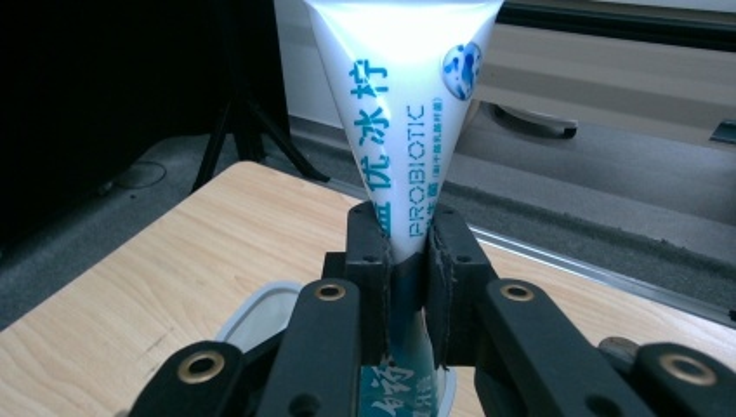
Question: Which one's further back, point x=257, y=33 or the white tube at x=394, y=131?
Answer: point x=257, y=33

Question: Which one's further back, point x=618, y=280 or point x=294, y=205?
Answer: point x=618, y=280

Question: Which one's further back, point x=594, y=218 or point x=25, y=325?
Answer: point x=594, y=218

